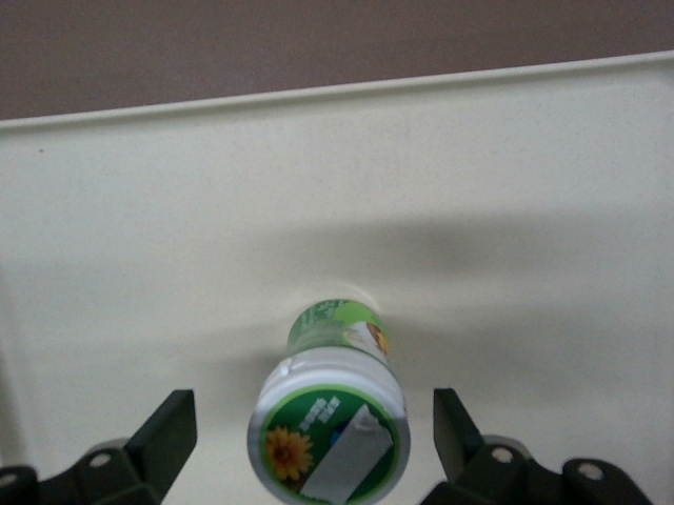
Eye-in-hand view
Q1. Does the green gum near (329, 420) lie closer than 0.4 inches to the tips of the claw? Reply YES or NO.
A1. NO.

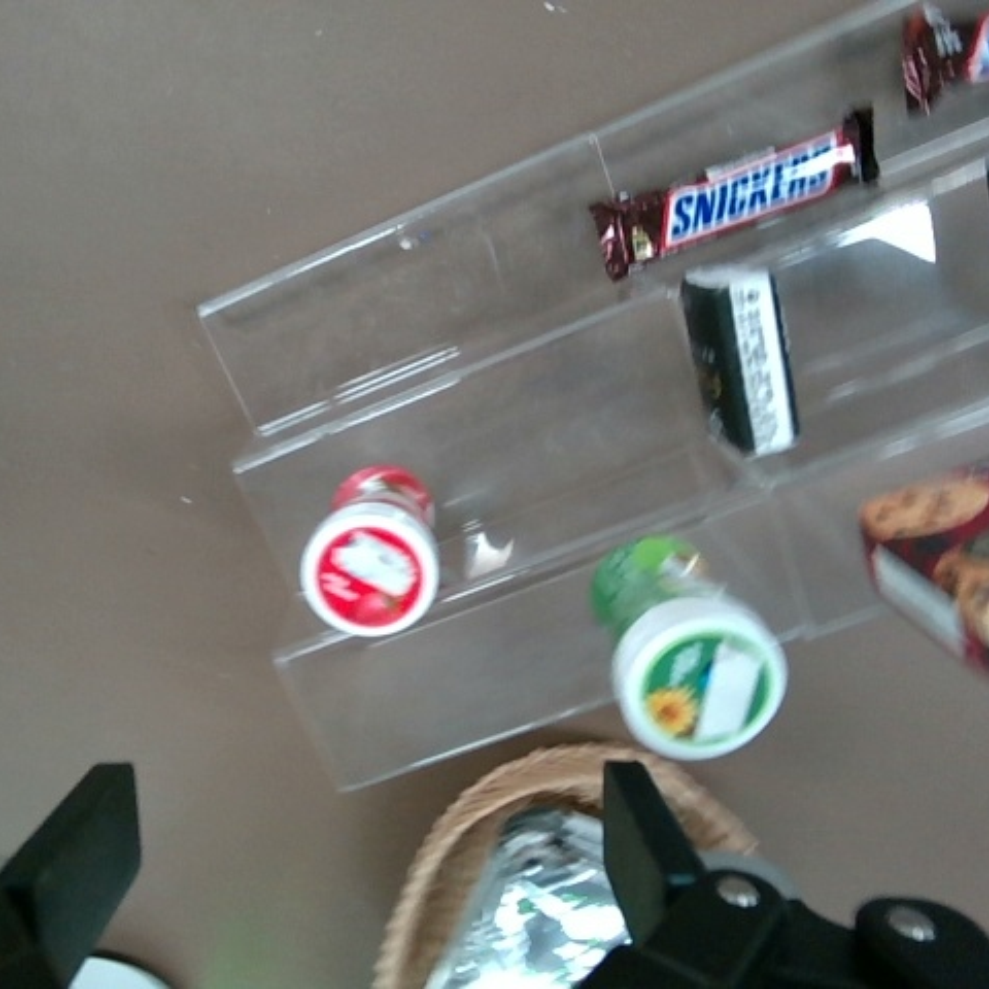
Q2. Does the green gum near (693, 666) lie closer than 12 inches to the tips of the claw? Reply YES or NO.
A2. YES.

